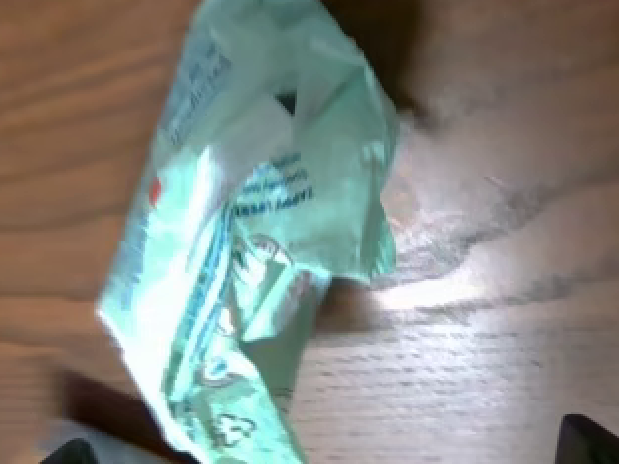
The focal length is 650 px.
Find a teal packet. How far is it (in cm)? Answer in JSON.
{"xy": [257, 220], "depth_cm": 11.1}
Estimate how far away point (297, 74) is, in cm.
11.6
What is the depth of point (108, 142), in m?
0.17
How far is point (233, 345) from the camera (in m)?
0.12
